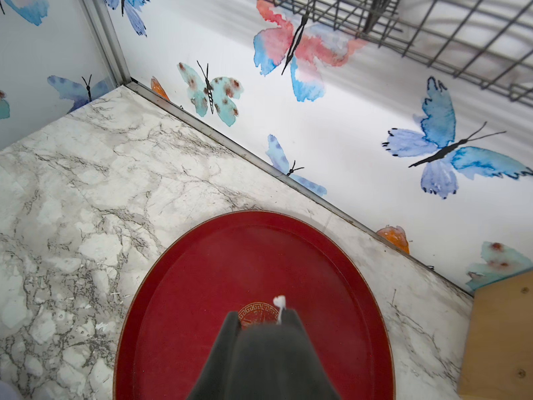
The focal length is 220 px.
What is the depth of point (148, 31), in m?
0.42
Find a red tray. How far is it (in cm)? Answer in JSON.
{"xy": [252, 256], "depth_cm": 32.3}
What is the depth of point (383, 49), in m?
0.24
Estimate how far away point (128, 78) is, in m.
0.53
